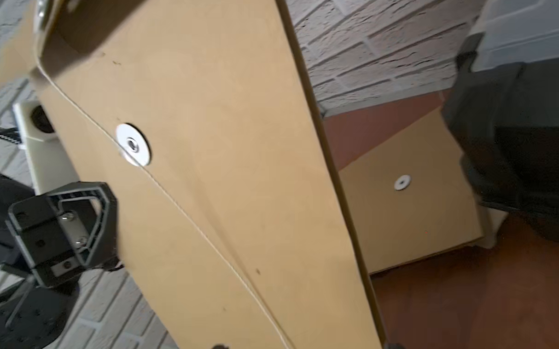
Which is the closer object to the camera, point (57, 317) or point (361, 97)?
point (57, 317)

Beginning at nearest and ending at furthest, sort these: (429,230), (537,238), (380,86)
(537,238) → (429,230) → (380,86)

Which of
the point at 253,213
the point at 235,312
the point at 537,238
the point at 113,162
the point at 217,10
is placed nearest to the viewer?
the point at 217,10

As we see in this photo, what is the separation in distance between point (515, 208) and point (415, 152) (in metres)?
0.231

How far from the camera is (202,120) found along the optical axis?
13.6 centimetres

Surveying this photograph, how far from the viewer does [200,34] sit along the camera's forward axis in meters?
0.115

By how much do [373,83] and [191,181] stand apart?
0.541 metres

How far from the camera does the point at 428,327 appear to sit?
0.298 m

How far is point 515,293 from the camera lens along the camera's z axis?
25.0 centimetres

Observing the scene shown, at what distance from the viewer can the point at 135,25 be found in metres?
0.140

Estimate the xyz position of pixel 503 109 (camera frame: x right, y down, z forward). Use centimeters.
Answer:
(11.8, -3.2, 15.4)

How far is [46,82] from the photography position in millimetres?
235

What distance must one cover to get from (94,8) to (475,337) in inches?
13.84

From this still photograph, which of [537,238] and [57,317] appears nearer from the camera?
[537,238]

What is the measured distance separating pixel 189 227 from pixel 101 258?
139mm

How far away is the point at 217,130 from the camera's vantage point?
13.2cm

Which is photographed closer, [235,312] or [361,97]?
[235,312]

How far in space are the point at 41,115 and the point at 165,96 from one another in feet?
0.665

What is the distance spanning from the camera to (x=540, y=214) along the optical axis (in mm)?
182

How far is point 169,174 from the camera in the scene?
0.177m

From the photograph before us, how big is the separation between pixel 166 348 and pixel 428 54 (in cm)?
76.7

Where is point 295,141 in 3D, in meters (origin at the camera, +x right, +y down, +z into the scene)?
(0.006, -0.010, 0.104)

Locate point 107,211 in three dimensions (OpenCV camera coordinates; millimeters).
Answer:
(-130, 27, 251)
